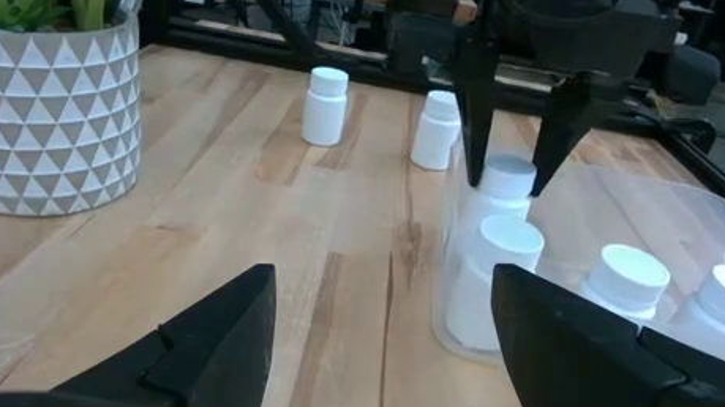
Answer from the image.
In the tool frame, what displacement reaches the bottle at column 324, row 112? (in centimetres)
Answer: 3.5 left, then 3.9 down, then 40.9 forward
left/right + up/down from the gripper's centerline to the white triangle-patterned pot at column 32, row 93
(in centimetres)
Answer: 19.9 left, then 1.0 up
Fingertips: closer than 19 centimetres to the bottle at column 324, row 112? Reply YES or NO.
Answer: NO
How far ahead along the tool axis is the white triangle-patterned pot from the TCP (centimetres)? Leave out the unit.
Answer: 21.0
